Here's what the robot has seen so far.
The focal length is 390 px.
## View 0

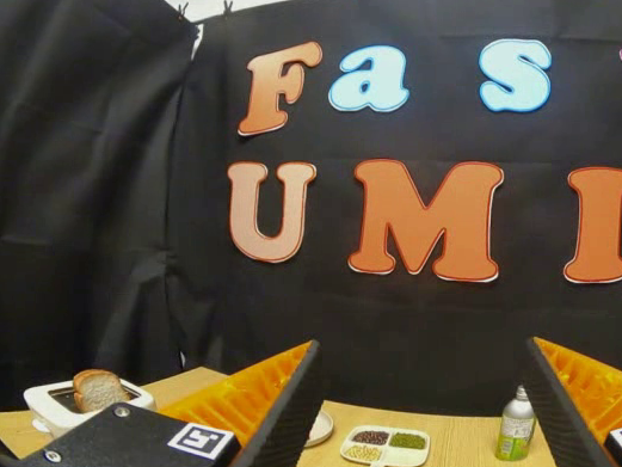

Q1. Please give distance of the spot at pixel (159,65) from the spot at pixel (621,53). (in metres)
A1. 1.566

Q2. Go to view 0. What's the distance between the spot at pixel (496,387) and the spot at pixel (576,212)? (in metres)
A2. 0.511

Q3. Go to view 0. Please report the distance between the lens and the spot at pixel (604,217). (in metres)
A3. 0.691

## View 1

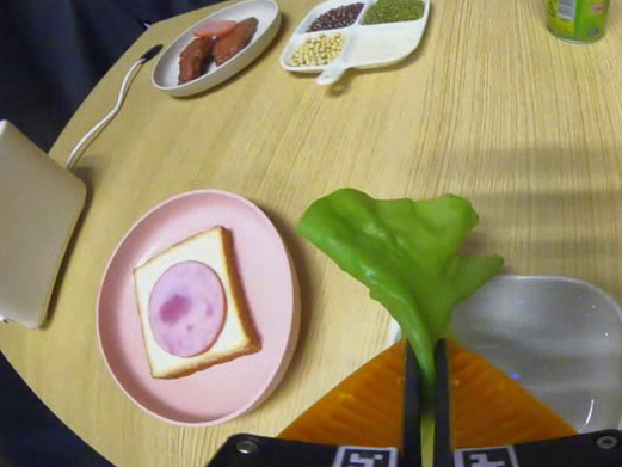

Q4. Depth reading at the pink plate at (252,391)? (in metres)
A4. 0.239

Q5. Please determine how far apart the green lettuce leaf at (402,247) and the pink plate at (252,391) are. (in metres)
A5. 0.162

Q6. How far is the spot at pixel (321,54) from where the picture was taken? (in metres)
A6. 0.370

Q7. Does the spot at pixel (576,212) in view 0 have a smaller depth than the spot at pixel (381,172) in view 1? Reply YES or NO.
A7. NO

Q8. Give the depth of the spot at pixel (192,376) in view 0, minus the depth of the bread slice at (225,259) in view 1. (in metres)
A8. 0.693

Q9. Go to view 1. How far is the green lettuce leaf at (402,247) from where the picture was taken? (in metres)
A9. 0.155

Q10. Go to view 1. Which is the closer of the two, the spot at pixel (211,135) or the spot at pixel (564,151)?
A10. spot at pixel (564,151)

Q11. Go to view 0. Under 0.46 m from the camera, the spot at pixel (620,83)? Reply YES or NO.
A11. NO

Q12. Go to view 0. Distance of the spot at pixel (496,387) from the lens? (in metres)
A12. 0.782

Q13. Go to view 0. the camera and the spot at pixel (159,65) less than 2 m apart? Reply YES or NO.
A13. YES

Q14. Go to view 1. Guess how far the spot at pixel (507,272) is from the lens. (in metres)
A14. 0.212

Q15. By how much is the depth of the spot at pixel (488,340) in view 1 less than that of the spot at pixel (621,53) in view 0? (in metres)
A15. 0.487

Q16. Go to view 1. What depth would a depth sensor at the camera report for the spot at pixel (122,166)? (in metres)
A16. 0.454

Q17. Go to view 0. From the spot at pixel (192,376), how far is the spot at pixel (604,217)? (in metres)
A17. 1.124

